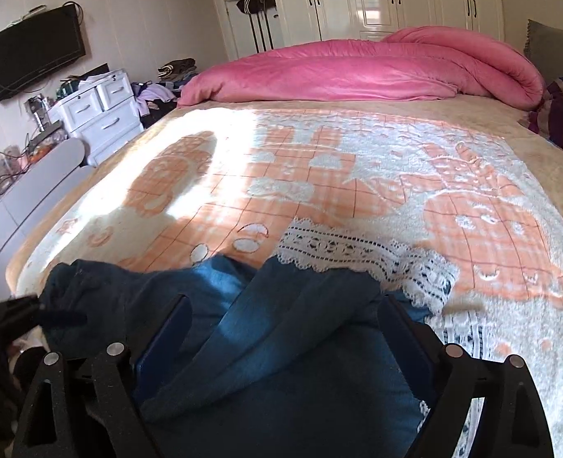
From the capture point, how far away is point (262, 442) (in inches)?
5.54

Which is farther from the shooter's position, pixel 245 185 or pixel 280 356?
pixel 245 185

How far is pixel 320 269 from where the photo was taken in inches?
9.57

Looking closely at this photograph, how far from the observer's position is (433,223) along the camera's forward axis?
0.28 meters

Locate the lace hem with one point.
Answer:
[365,252]

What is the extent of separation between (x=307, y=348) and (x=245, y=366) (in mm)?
55

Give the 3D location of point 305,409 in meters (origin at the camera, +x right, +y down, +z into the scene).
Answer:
(0.018, 0.136, 0.156)

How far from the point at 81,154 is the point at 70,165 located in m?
0.10

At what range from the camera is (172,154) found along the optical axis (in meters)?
0.57

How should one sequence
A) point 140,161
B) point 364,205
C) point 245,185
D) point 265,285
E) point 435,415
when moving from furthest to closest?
1. point 140,161
2. point 245,185
3. point 364,205
4. point 265,285
5. point 435,415

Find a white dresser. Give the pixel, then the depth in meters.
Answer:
(97, 112), 1.164 meters

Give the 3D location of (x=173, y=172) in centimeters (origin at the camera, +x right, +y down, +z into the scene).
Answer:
(-22.6, -11.8, 49.1)

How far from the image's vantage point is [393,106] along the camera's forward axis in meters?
0.63

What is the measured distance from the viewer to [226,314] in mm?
208

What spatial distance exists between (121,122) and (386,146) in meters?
1.66

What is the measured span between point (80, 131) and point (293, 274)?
1599mm

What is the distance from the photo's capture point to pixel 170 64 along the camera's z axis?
6.019 ft

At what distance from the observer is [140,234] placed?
1.184 feet

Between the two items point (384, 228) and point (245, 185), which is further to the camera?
point (245, 185)

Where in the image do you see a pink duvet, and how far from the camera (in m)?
[365,71], 0.653 m
